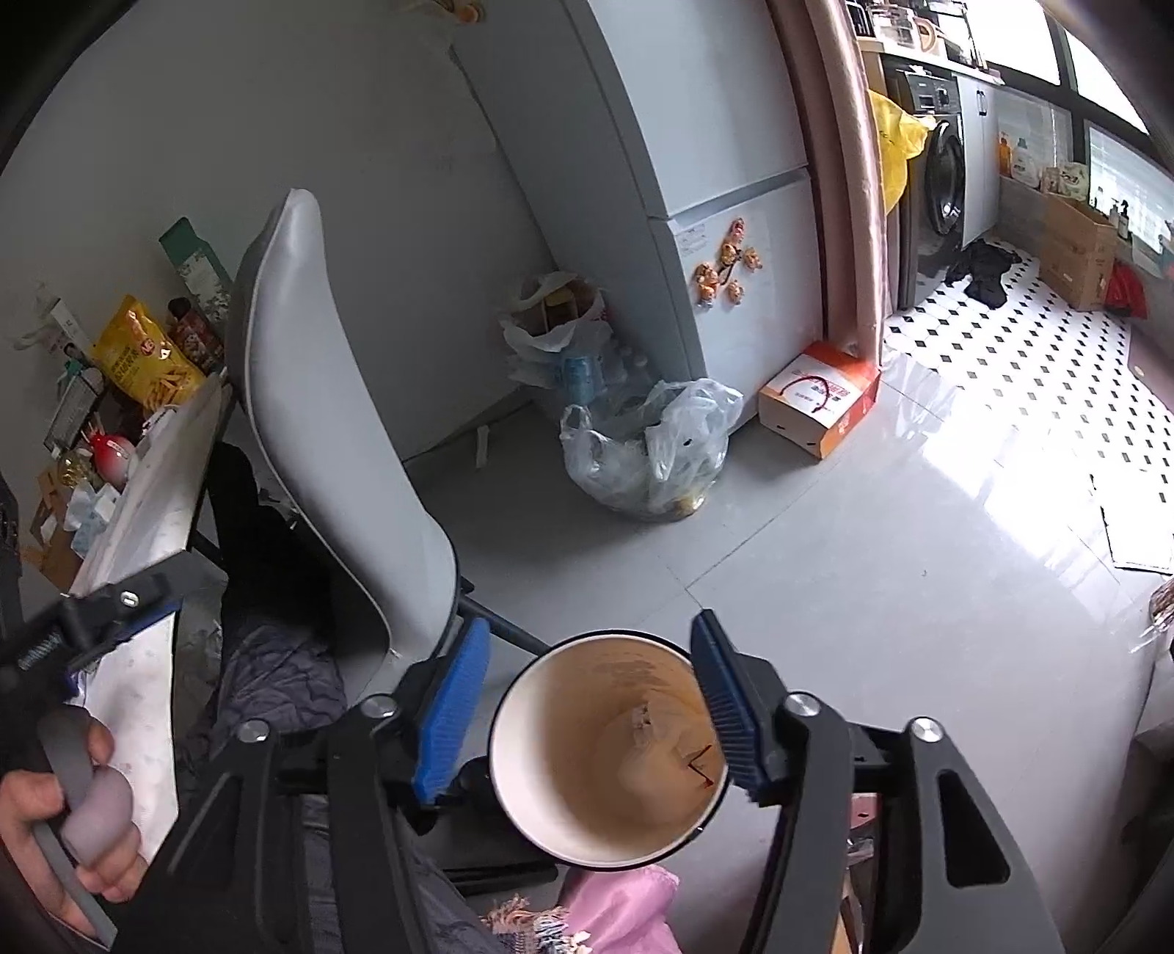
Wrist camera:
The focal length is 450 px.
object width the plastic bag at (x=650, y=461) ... 33.3 centimetres
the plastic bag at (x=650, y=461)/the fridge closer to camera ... the fridge
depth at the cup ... 55.7 centimetres
